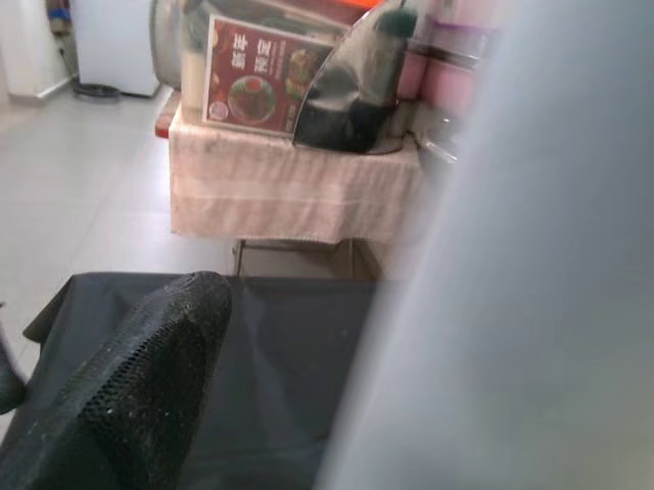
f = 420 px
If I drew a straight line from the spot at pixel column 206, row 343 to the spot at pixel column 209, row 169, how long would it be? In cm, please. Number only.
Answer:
75.1
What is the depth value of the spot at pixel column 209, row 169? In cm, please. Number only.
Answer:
77.9
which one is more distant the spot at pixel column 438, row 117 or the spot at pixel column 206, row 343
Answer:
spot at pixel column 438, row 117
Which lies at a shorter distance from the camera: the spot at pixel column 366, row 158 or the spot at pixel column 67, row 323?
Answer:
spot at pixel column 67, row 323
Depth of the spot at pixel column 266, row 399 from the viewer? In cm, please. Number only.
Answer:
29.6
